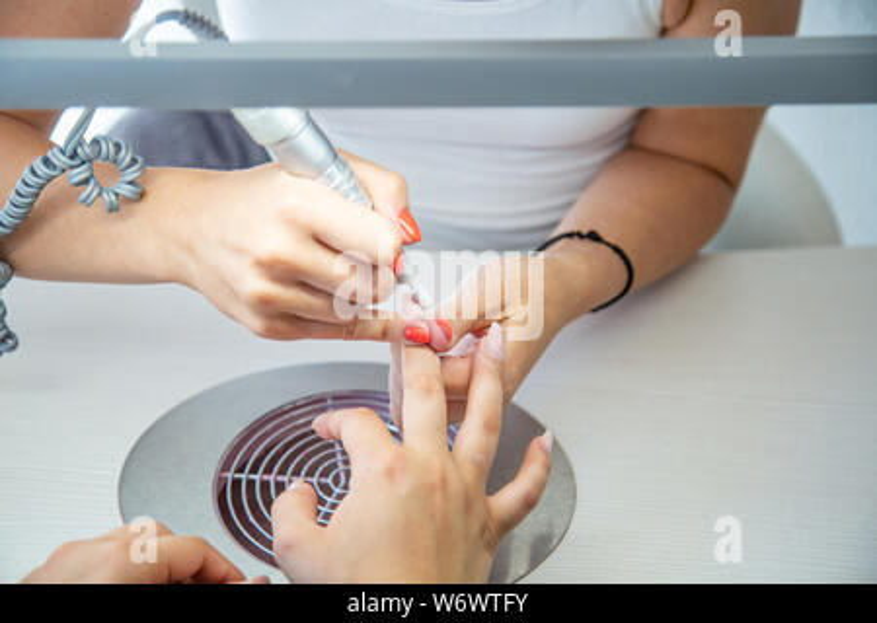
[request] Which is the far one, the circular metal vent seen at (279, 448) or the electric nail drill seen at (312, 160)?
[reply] Of the circular metal vent seen at (279, 448) and the electric nail drill seen at (312, 160), the one sitting further away is the circular metal vent.
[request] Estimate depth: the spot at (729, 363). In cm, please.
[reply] The range from the camera to the spot at (729, 363) is 76.6 cm.
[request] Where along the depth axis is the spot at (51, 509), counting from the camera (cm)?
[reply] Along the camera's viewing axis, the spot at (51, 509) is 64.0 cm out.
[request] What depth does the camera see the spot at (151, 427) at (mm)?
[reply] The camera is separated from the spot at (151, 427) by 696 mm.
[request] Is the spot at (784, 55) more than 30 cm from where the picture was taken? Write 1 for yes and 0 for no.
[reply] 1
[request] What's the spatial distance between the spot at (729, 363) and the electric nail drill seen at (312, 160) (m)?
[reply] Measured point to point, the spot at (729, 363) and the electric nail drill seen at (312, 160) are 0.342 m apart.
